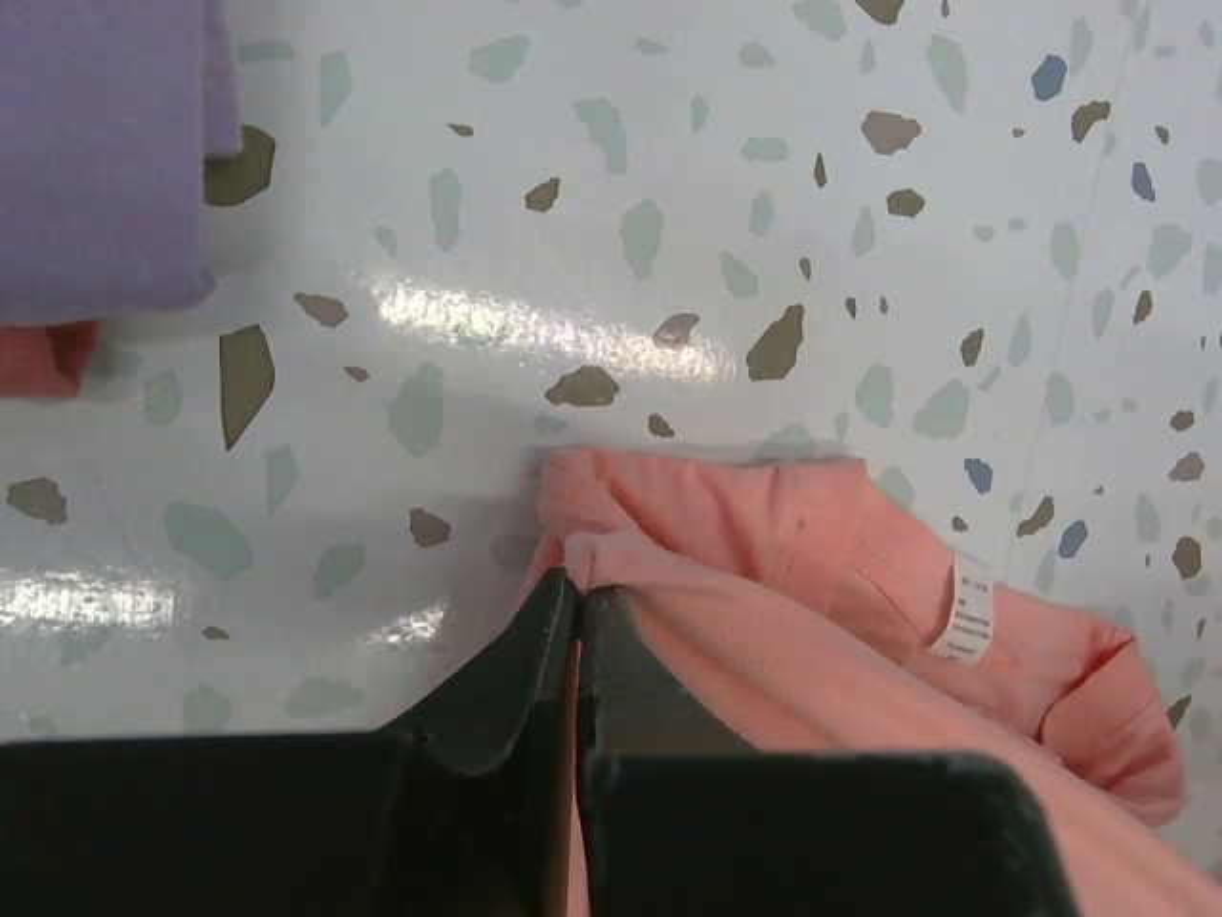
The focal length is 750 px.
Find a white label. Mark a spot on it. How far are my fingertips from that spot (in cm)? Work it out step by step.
Where the fingertips would meet: at (582, 587), depth: about 14.8 cm
White label: at (965, 640), depth: about 24.1 cm
Ahead = object depth - fingertip depth = 24.1 - 14.8 = 9.3 cm
Right of the fingertips: about 12.0 cm
Down from the fingertips: about 3.3 cm
Total distance = sqrt(ahead^2 + right^2 + down^2) = sqrt(9.3^2 + 12.0^2 + 3.3^2) = 15.5 cm
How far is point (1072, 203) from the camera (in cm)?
24.3
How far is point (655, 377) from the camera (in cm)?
19.7
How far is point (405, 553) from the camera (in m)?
0.18
